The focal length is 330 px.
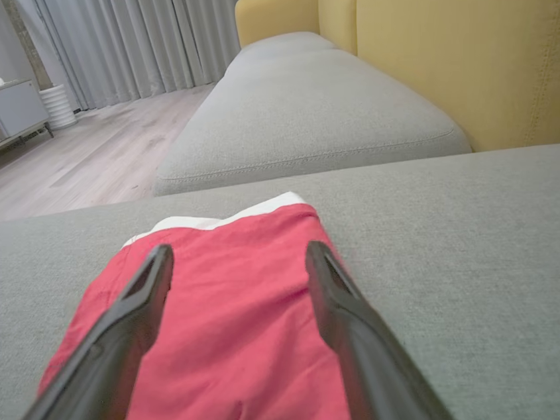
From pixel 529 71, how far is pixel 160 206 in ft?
1.68

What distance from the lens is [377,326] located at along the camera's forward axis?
0.07 m

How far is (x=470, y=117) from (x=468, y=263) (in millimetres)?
456

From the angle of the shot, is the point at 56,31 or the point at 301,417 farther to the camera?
the point at 56,31

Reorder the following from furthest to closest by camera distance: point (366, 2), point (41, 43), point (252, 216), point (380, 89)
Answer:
point (41, 43), point (366, 2), point (380, 89), point (252, 216)

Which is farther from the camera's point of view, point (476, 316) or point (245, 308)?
point (476, 316)

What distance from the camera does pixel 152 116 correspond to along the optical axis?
2600mm

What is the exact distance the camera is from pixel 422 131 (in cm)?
56.0

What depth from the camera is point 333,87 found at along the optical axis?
78.7cm

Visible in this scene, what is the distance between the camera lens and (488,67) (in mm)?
540

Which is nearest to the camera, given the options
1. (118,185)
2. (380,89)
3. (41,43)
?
(380,89)

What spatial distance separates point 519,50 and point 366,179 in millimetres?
312

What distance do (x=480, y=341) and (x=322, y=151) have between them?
40.9 centimetres

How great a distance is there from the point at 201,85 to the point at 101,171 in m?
2.15

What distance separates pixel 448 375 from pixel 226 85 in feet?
3.59

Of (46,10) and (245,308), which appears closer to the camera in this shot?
(245,308)

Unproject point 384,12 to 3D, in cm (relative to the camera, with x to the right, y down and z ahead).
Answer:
(30.0, -57.3, 102.4)

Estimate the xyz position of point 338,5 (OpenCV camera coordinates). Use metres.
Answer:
(0.267, -0.957, 1.625)

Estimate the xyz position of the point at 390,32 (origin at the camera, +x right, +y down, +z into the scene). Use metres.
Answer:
(0.304, -0.493, 0.983)

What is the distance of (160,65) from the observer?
3395mm

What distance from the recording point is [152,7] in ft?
10.30

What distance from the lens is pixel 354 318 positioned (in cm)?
7.7

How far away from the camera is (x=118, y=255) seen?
0.23 metres
